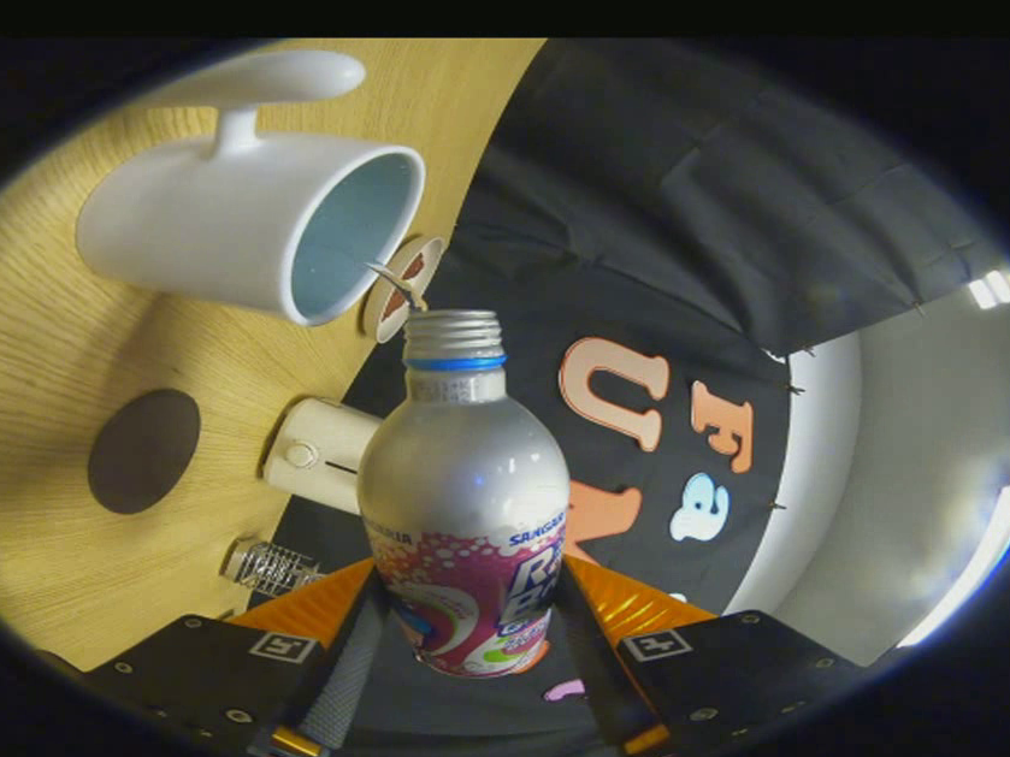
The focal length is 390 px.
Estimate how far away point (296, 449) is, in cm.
39.0
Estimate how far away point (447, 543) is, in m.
0.099
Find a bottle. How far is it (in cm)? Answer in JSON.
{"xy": [464, 468], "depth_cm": 9.7}
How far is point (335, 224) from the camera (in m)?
0.144
